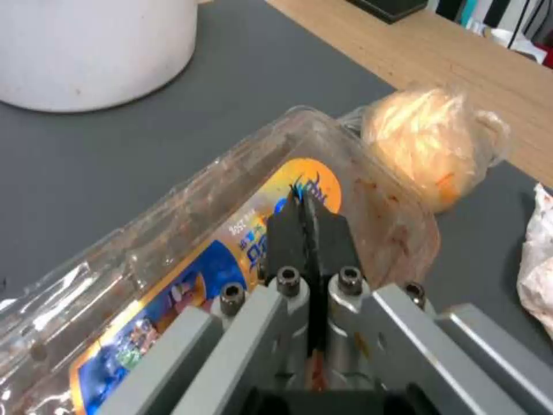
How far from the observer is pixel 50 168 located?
191 mm

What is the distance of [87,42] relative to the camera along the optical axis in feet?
0.610

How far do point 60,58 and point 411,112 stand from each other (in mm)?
239

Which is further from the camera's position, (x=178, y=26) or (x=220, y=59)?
(x=220, y=59)

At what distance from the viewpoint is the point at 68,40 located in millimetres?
181

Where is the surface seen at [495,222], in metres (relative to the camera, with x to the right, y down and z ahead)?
(0.158, 0.010, 0.200)

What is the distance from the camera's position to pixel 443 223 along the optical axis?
0.194m

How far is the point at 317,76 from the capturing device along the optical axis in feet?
0.946

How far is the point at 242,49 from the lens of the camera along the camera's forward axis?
0.998ft

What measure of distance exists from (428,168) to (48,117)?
0.928 ft

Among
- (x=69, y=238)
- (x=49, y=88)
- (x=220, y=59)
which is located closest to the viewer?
(x=69, y=238)

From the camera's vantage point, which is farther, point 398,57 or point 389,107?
point 398,57

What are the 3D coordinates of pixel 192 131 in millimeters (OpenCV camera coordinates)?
(-68, -44, 224)

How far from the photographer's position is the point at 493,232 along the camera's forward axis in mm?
195

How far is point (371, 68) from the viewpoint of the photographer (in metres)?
0.312

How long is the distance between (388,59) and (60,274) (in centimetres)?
34.5

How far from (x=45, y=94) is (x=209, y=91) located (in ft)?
0.404
